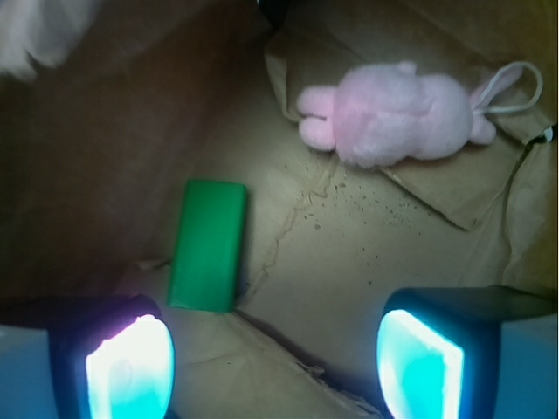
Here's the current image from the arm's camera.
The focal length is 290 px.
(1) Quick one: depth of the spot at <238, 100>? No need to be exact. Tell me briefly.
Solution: About 0.17 meters from the camera.
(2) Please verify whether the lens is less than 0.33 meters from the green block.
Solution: yep
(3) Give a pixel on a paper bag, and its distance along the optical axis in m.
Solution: <368, 254>, 0.15 meters
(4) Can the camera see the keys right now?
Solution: nope
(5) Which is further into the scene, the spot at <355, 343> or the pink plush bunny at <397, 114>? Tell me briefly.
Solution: The farther one is the spot at <355, 343>.
